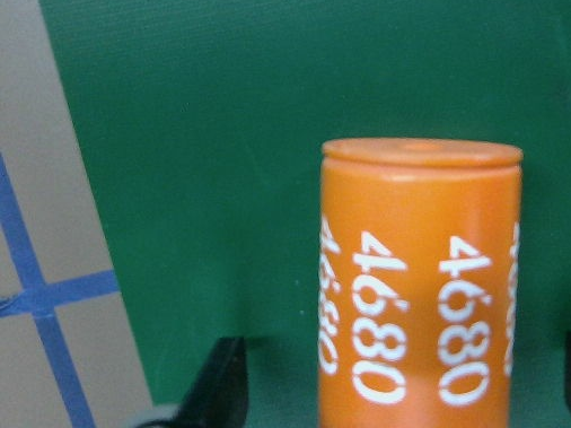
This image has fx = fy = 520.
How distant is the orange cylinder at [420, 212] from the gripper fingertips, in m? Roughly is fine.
About 0.07 m
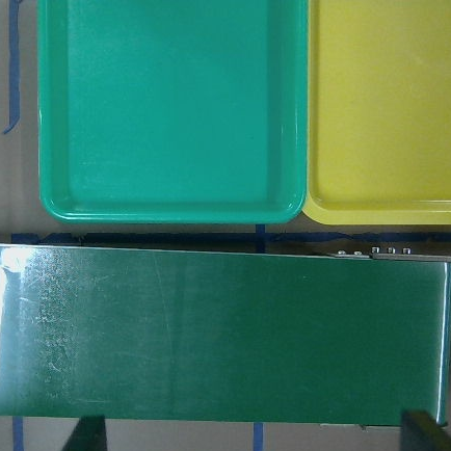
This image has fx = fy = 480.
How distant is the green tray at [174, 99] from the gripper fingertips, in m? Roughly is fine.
About 0.38 m
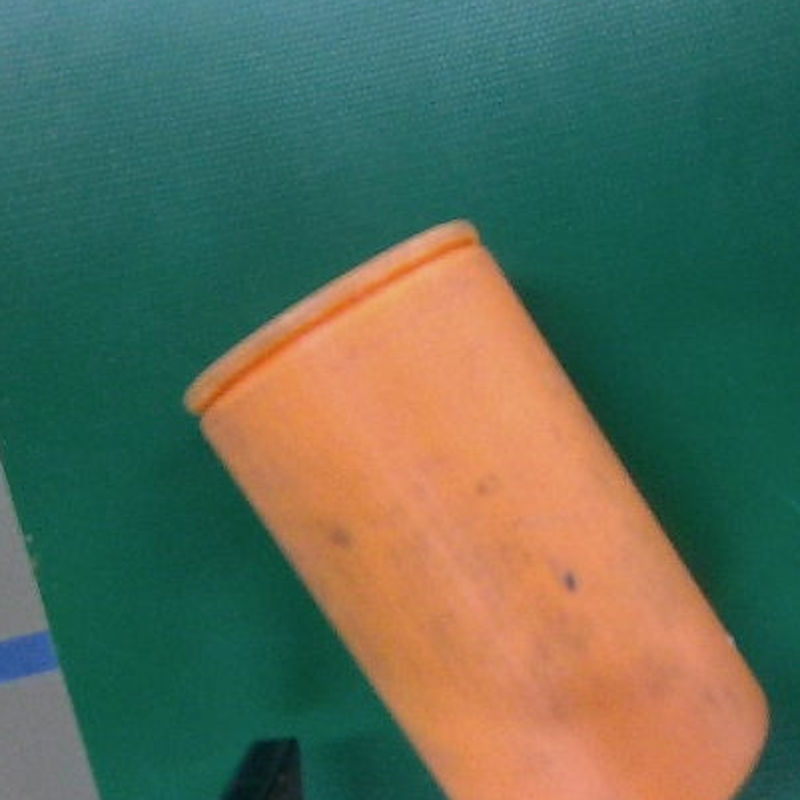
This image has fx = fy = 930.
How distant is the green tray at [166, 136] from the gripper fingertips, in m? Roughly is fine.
About 0.12 m
